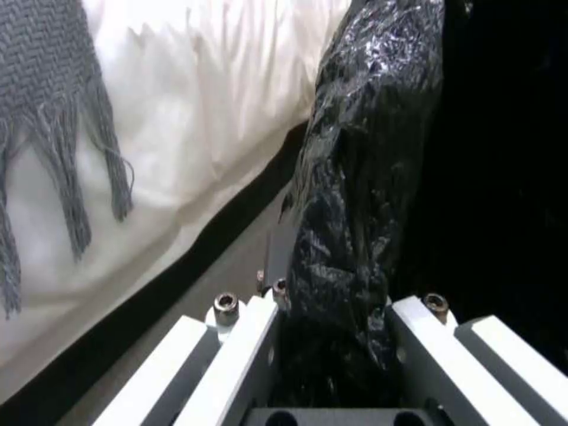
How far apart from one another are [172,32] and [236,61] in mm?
104

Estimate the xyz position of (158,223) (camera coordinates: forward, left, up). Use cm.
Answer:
(32.0, 14.1, -0.7)

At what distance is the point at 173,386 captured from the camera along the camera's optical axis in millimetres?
71

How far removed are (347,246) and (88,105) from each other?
0.884 ft

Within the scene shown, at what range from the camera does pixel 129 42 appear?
287 millimetres

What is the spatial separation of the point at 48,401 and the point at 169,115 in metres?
0.259

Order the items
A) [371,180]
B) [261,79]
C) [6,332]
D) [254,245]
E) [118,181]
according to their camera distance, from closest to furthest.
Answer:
[371,180]
[6,332]
[118,181]
[261,79]
[254,245]

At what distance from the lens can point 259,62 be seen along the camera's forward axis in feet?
1.492

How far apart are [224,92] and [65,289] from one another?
0.251 m

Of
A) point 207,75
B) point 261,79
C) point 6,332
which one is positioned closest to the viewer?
point 6,332

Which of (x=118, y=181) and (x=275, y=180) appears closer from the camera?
(x=118, y=181)

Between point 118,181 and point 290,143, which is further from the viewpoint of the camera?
point 290,143

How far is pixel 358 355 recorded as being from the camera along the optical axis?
0.089 m

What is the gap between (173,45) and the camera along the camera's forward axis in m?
0.328

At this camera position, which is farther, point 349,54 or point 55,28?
point 55,28

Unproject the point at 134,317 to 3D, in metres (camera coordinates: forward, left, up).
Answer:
(0.372, 0.196, -0.100)

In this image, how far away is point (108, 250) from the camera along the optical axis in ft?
0.909

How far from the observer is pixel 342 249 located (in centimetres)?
9.0

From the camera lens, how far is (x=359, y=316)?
88mm

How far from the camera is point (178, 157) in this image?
0.334 meters

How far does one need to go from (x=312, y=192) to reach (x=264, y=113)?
39.8cm

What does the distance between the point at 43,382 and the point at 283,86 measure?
438 millimetres

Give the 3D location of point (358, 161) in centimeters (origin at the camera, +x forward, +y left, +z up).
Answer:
(9.2, -2.3, 1.3)
